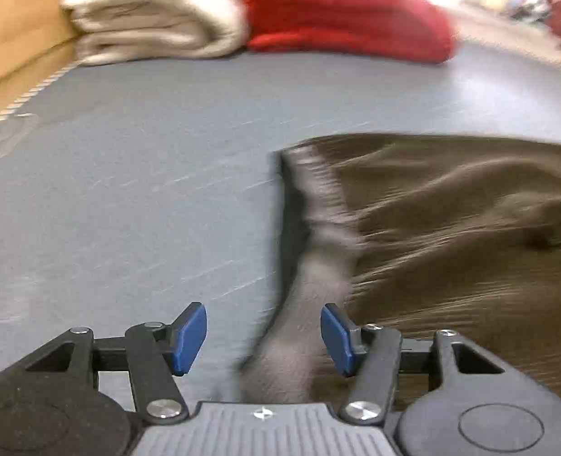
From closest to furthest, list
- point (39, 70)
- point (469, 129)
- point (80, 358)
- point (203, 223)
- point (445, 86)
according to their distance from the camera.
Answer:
point (80, 358), point (203, 223), point (469, 129), point (445, 86), point (39, 70)

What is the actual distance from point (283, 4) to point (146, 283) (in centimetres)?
77.3

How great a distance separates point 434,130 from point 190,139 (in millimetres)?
365

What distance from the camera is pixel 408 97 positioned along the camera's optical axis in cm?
55.8

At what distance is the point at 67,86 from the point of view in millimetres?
695

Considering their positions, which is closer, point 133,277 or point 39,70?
point 133,277

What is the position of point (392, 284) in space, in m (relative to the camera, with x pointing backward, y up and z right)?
(-0.242, -0.042, 0.084)

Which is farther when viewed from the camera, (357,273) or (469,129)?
(469,129)

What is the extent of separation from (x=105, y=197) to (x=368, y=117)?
1.278 feet

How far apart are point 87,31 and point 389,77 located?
869mm

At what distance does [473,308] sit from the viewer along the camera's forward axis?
8.80 inches

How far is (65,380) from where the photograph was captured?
61mm

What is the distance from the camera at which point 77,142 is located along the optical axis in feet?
1.526

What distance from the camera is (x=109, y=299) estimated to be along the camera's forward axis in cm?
26.3

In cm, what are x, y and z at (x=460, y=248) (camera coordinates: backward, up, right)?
(-25.3, -1.7, 15.0)

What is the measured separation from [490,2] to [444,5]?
1.127ft

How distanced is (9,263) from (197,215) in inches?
9.24

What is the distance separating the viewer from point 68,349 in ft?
0.260

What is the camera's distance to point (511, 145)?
385mm

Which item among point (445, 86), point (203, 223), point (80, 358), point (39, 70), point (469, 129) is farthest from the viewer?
point (39, 70)

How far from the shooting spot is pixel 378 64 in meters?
0.705

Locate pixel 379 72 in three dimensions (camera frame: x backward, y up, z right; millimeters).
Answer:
(-667, 343, 220)

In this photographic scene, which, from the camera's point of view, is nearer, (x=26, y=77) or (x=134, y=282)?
(x=134, y=282)
